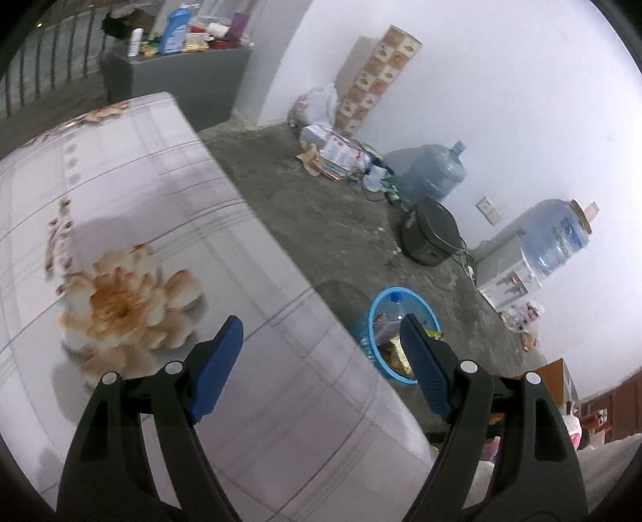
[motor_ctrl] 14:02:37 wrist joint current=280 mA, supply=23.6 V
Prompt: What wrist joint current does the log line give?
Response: 280 mA

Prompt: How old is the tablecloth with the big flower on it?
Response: I can't tell its age from the photo.

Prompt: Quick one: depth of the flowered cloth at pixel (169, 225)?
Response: about 16.2 cm

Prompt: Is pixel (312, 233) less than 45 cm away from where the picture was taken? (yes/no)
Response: no

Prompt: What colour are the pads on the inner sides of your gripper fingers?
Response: Dark blue

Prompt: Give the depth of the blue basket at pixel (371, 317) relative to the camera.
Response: about 53.7 cm

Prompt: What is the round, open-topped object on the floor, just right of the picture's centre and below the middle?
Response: It's a bin or basket with a bottle and other rubbish in it.

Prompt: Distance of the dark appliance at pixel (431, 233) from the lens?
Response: about 92.3 cm

